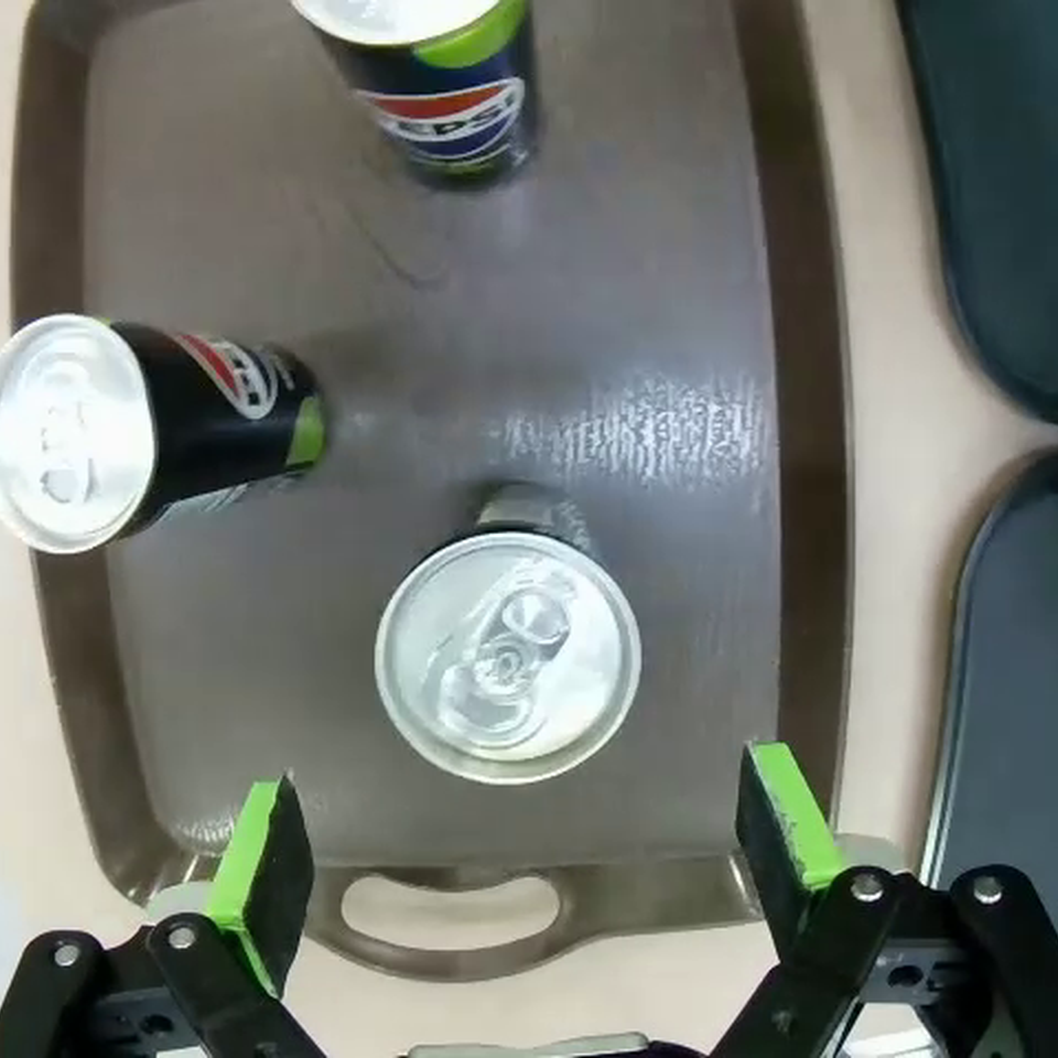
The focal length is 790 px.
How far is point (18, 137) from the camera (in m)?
0.230
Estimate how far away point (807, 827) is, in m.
0.108
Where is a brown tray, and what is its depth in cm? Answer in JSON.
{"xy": [702, 355], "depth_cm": 25.3}
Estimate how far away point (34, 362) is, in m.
0.151
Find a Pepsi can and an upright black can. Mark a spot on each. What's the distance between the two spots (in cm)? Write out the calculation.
Pepsi can: at (439, 76), depth ≈ 15.1 cm
Upright black can: at (508, 653), depth ≈ 15.2 cm
Difference in the image plane ≈ 12.5 cm
Depth difference = 15.2 - 15.1 = 0.1 cm
Total distance = √(difference in the image plane² + depth difference²) = √(12.5² + 0.1²) = 12.5 cm
